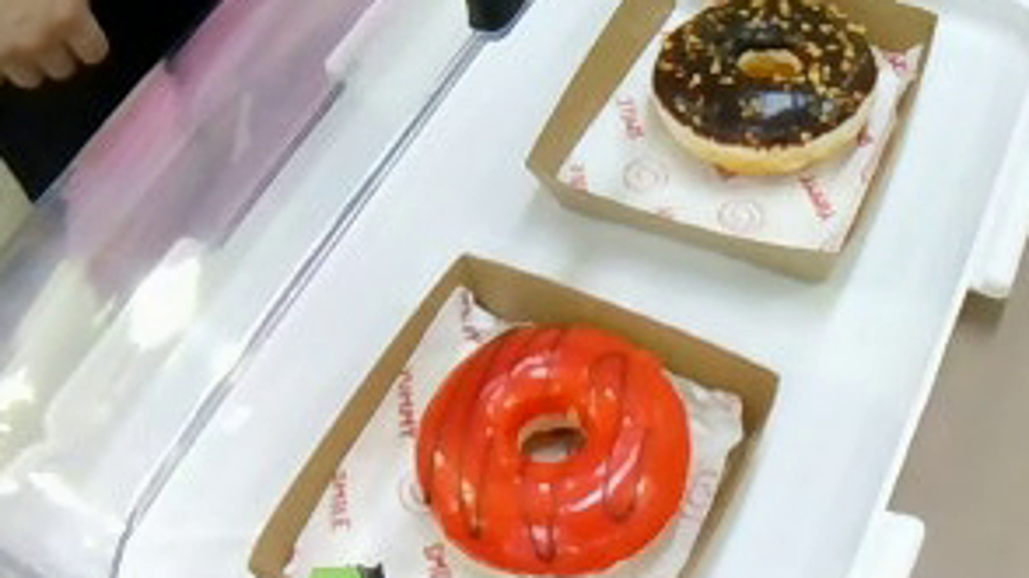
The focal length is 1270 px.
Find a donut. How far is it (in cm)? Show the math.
Position in the image: (523, 506)
Edge pixels: (418, 451), (687, 451)
Span in the image = 687 - 418 = 269 px
Real span ≈ 9.0 cm
Depth = focal length · real span / span in the image = 1270 · 9.0 / 269 = 42.5 cm
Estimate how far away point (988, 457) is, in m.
0.445
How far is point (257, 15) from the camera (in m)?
0.345
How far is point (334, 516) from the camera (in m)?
0.424
